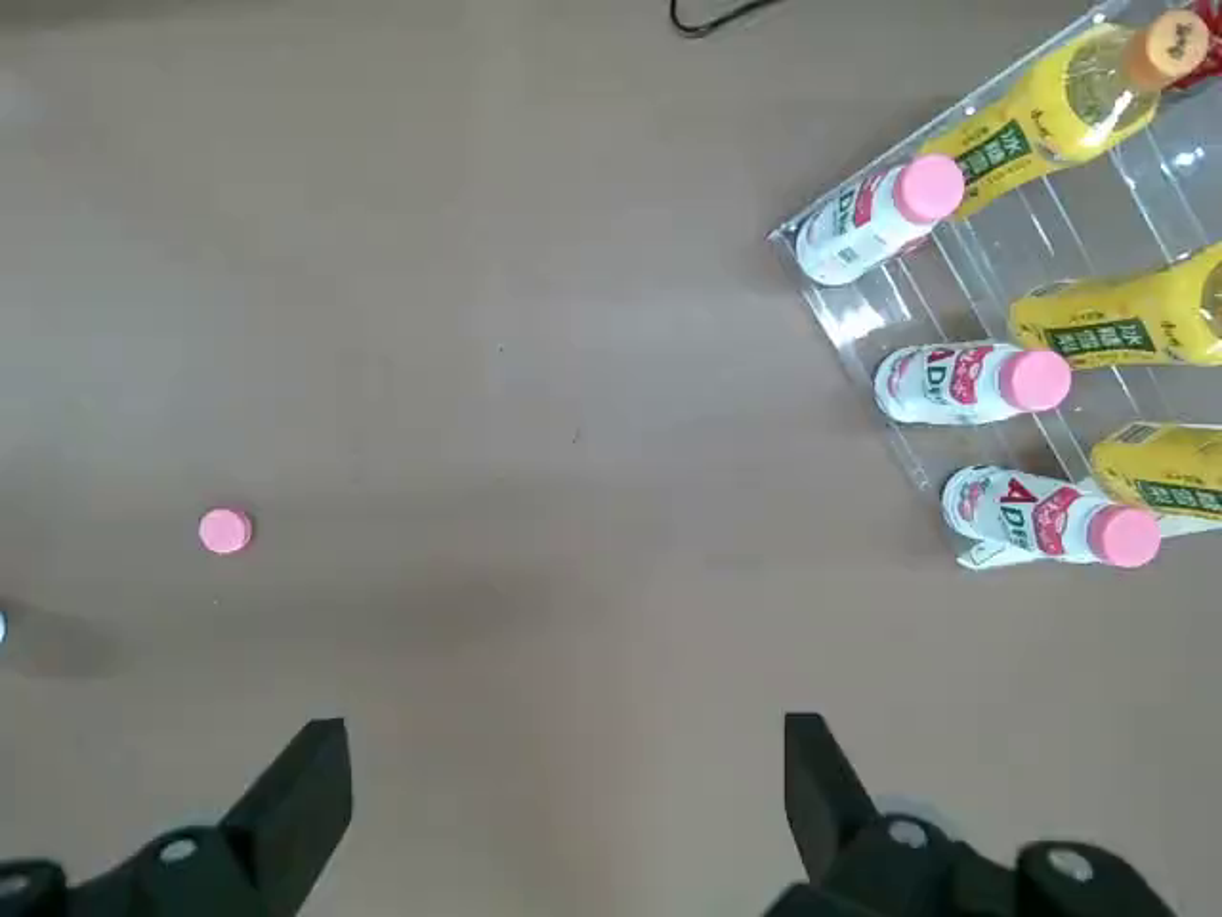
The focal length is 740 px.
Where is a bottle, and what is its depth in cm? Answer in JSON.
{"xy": [944, 383], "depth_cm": 53.4}
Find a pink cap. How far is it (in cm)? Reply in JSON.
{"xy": [1121, 535], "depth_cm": 47.6}
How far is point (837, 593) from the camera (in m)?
0.671
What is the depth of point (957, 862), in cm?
9.3
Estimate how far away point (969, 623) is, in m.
0.679
